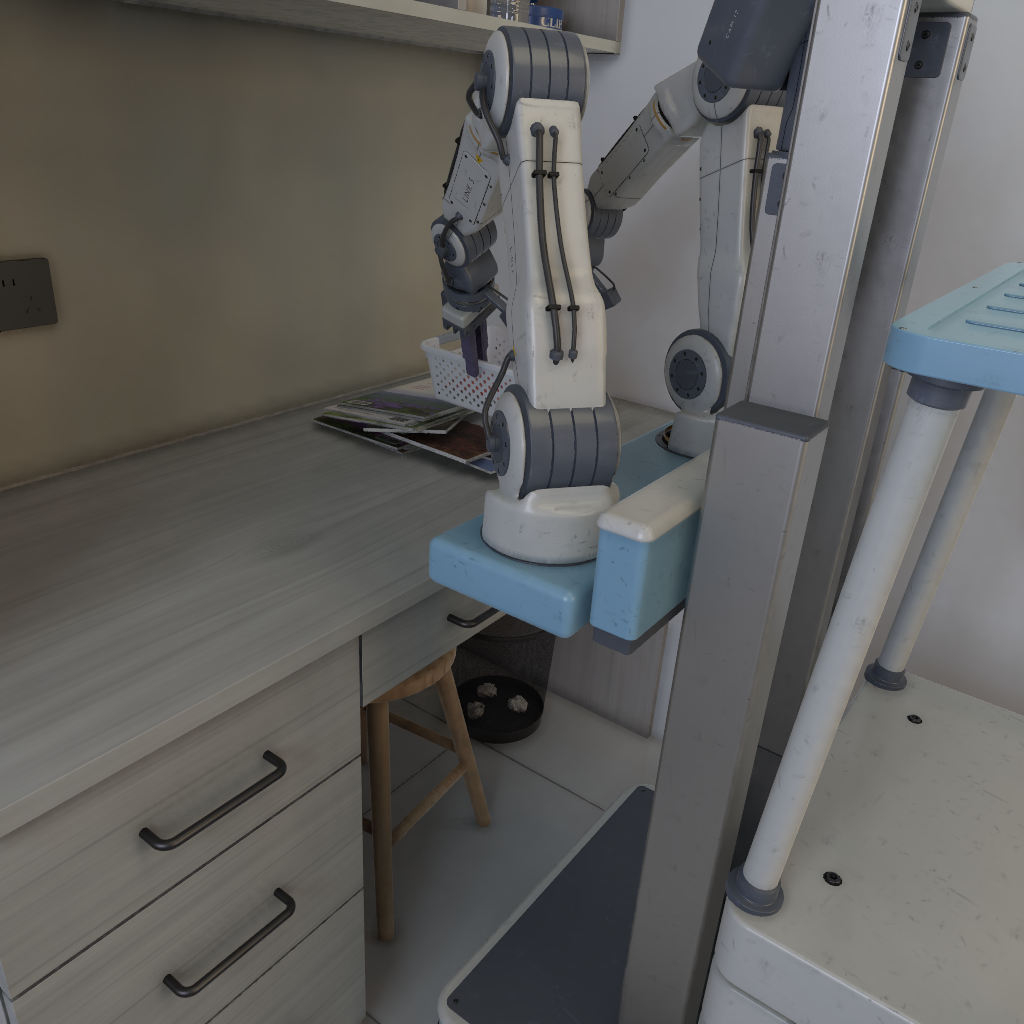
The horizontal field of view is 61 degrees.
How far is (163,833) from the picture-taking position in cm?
81.5

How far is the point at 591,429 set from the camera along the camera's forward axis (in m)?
0.769

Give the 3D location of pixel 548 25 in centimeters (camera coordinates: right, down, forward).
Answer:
(6.2, -82.6, 146.3)

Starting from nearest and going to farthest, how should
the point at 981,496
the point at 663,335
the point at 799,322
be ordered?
the point at 799,322, the point at 981,496, the point at 663,335

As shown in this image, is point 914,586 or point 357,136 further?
point 357,136

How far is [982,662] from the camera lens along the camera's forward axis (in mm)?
1463

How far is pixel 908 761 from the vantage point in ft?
3.196

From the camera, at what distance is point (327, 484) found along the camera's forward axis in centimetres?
125.9

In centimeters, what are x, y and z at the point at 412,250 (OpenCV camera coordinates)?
(-19.4, -51.0, 168.2)

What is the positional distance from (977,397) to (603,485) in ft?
2.823

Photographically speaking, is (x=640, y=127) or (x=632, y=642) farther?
(x=640, y=127)

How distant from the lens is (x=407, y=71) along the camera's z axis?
5.051ft

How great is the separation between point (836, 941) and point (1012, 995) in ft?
0.456

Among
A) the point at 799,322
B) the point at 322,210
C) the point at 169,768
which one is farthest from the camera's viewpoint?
the point at 322,210

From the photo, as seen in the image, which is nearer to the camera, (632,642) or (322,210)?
(632,642)

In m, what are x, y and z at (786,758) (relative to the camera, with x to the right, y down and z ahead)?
(0.228, 0.204, 0.715)

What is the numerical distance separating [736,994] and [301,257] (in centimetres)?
124.6

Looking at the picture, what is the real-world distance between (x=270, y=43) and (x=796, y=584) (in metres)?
1.100

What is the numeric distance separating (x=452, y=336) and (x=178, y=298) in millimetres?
422

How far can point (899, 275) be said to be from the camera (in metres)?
0.837

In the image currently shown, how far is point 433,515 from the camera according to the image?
3.884 feet

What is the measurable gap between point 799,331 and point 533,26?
2.844 feet

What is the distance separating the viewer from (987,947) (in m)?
0.754
